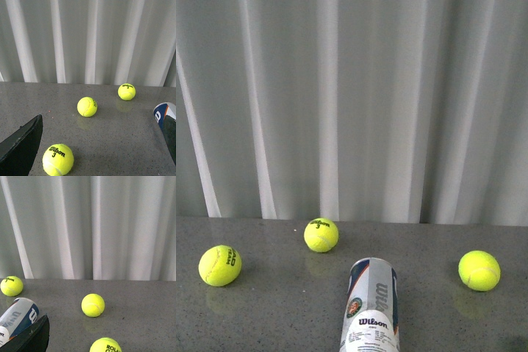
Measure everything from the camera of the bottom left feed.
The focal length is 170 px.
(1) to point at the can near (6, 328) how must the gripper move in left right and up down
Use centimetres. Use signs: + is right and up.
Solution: (-22.4, -20.7)
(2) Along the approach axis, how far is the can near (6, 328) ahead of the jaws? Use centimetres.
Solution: 20.0
